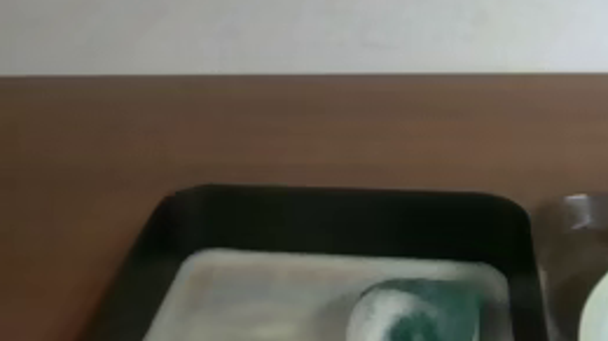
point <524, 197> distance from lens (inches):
17.5
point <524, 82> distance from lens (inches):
23.1
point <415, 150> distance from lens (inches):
19.9
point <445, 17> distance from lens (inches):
23.5
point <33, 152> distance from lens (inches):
21.3
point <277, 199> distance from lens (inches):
15.7
